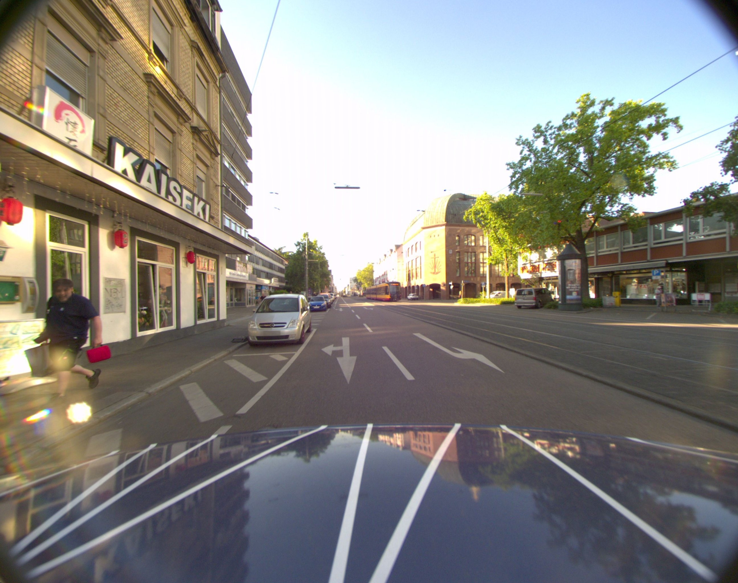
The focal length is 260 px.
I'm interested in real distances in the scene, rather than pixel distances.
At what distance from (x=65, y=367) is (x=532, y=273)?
4210 cm

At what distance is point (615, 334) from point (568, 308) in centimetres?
1296

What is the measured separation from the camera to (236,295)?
31841 millimetres

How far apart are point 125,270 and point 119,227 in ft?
3.65

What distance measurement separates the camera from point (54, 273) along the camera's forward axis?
5.28 metres

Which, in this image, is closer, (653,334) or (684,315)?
(653,334)

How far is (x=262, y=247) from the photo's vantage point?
71048mm

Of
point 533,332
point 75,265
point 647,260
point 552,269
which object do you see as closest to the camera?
point 75,265

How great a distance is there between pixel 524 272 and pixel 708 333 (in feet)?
94.8

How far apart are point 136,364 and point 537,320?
16.5m

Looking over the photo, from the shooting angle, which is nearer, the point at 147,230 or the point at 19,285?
the point at 19,285

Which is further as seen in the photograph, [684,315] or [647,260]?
[647,260]

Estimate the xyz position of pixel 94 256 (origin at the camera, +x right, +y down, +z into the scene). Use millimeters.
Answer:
(-6340, -862, 5949)

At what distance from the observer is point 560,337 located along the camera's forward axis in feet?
28.5

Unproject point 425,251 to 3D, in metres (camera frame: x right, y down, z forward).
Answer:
(12.25, -9.55, 57.63)

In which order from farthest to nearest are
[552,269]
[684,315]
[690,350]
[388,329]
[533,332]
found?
[552,269] > [684,315] > [388,329] > [533,332] > [690,350]

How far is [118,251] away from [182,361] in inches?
123

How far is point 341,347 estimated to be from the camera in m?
8.16

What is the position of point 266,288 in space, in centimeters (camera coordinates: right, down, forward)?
(-1476, -87, 3678)

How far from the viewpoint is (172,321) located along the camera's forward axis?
8786 millimetres

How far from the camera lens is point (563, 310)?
20387 millimetres

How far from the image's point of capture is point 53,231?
567cm

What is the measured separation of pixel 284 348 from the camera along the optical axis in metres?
8.45
